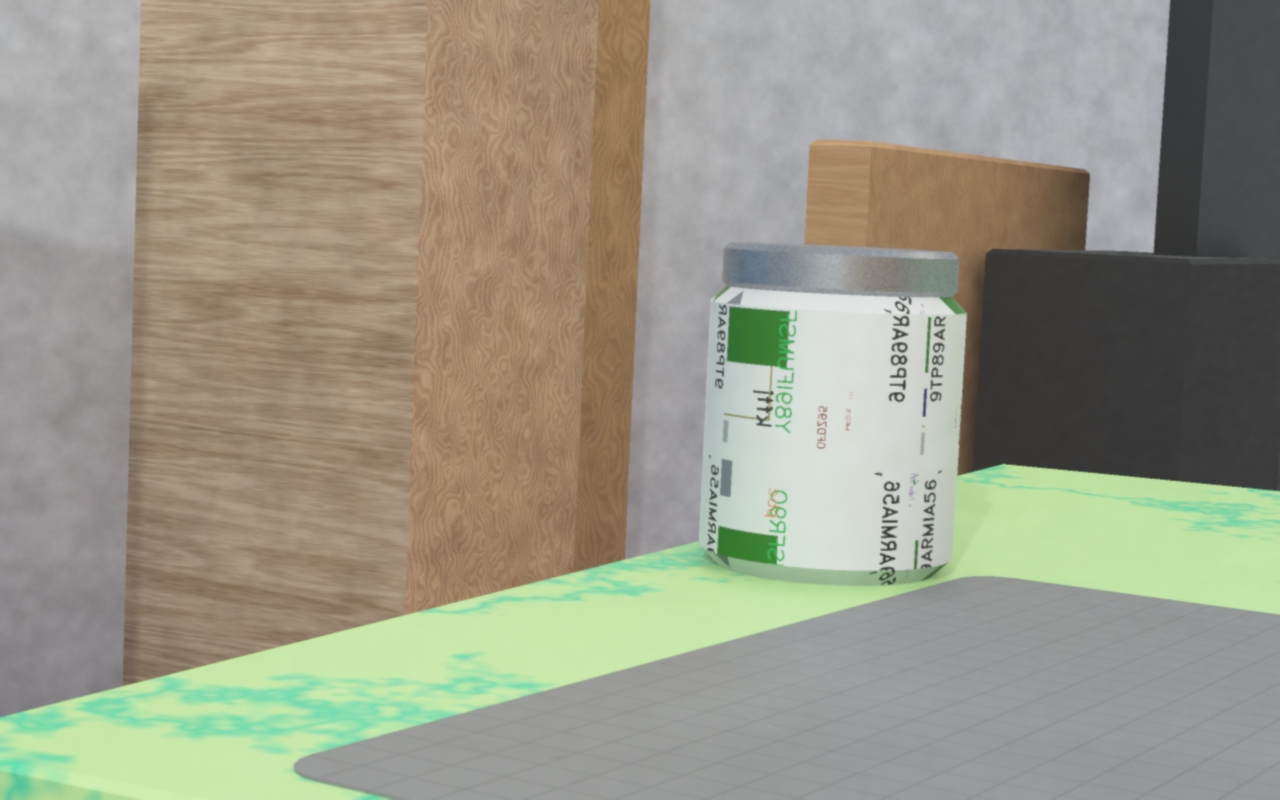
the jar seen at <833, 413> depth value (m) ... 0.72
real distance the spot at <779, 344> to the spot at <297, 313> (m) ... 1.25
closer one (the spot at <674, 683>, the spot at <790, 393>) ... spot at <674, 683>
depth reading for the spot at <297, 313> (m) ... 1.92
camera-to-spot at <135, 29> distance (m) ... 2.86
